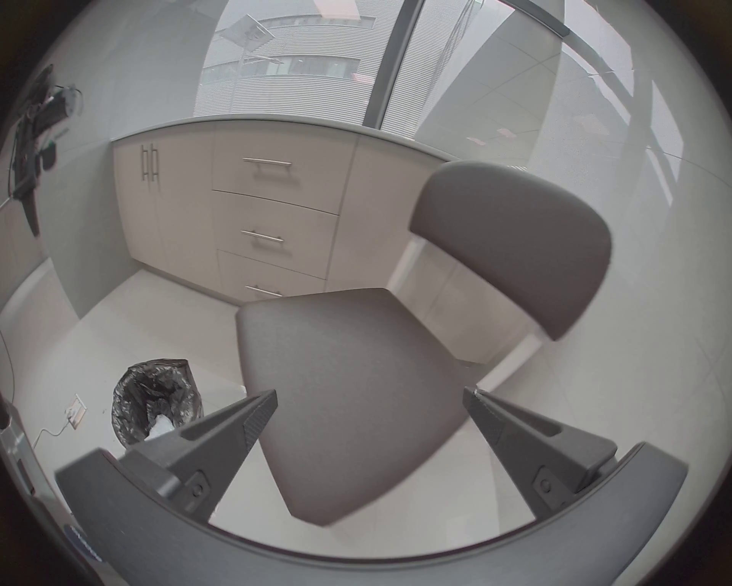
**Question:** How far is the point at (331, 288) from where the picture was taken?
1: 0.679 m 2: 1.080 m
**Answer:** 1

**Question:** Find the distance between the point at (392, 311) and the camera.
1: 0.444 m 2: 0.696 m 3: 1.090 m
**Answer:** 1

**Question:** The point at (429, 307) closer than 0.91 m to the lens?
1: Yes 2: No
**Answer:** 1

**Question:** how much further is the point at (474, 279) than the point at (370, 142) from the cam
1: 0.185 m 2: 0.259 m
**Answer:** 1

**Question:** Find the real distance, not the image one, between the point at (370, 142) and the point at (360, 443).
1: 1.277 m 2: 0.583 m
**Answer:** 2

